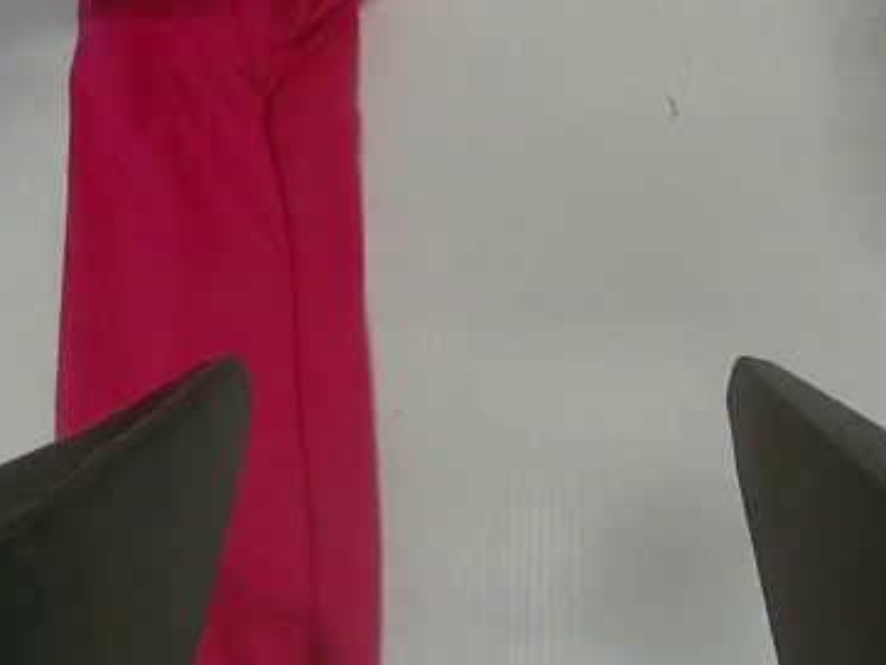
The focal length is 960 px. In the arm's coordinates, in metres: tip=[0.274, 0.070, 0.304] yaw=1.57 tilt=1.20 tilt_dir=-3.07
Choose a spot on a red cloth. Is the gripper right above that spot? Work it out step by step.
Red cloth: pixel (217, 177)
Where the gripper would land: (627, 504)
Error right in the image ≈ -0.204 m
Error up in the image ≈ 0.169 m
Image right, in the arm's axes = (cos(yaw), sin(yaw)) = (cos(1.57), sin(1.57)) = (0.001, 1.000)
Image up, in the arm's axes = (-sin(yaw), cos(yaw)) = (-1.000, 0.001)
Move = error right · image right + error up · image up = -0.204 · (0.001, 1.000) + 0.169 · (-1.000, 0.001) = (-0.169, -0.204) m
Target = tip + move = (0.274, 0.070) + (-0.169, -0.204) = (0.105, -0.134) m
Distance to move = √((-0.169)² + (-0.204)²) = 0.265 m
Lined up (within 0.02 m)? 0.265 ≥ 0.02, so no
